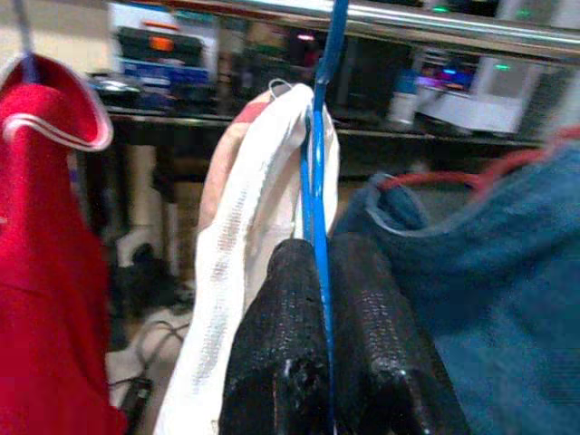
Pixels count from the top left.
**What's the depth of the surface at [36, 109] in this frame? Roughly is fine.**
approx. 11 inches

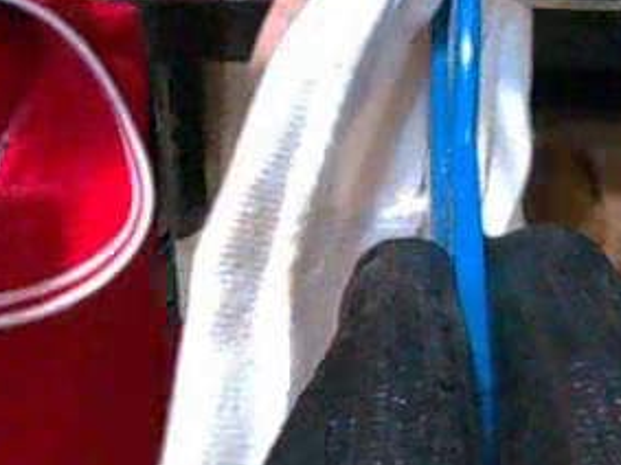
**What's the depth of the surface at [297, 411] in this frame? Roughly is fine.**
approx. 3 inches

